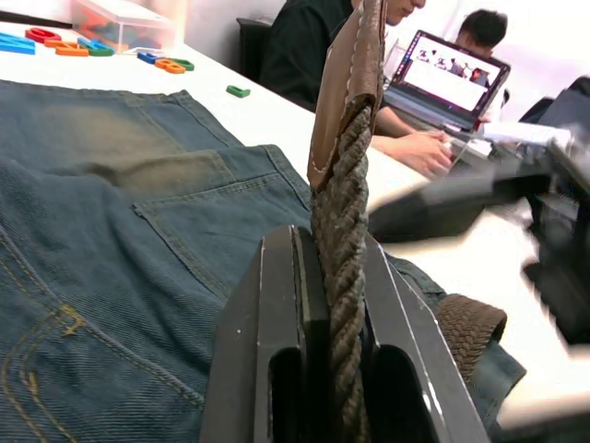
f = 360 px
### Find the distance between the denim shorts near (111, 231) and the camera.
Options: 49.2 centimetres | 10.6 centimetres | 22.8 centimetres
22.8 centimetres

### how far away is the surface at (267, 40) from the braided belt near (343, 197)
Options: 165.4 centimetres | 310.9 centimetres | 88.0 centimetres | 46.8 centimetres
88.0 centimetres

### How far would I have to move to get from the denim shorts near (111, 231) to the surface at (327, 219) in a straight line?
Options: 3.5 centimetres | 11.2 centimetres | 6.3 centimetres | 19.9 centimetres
19.9 centimetres

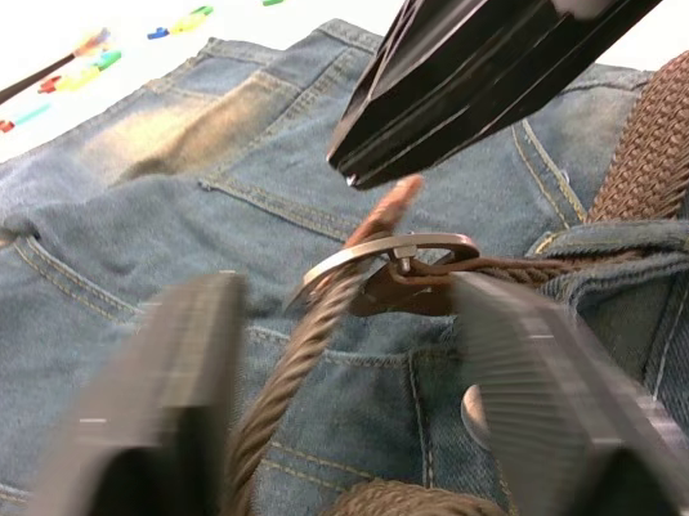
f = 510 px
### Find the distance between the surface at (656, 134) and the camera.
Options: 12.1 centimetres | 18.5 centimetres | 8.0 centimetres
18.5 centimetres

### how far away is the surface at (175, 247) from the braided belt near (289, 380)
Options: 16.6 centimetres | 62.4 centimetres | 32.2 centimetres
16.6 centimetres

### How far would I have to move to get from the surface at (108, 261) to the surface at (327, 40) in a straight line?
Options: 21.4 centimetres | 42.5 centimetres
21.4 centimetres

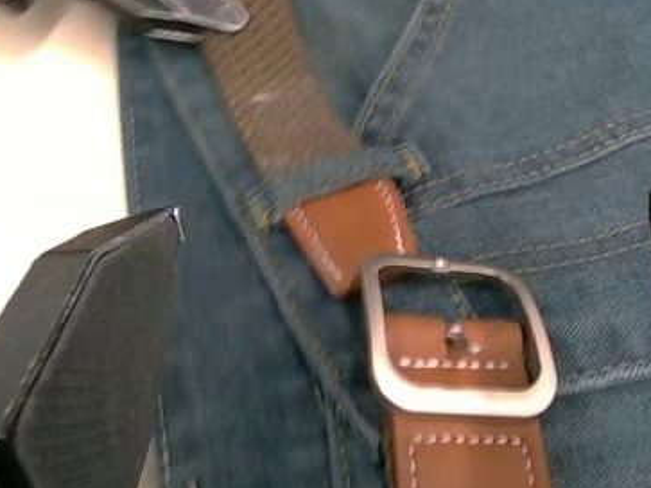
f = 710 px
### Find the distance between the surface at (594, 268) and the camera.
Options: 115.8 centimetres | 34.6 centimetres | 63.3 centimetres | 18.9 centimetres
18.9 centimetres

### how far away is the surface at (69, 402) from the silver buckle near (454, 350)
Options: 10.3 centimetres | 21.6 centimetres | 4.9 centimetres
10.3 centimetres

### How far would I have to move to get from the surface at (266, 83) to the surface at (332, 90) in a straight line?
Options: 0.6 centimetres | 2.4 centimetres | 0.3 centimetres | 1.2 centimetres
2.4 centimetres

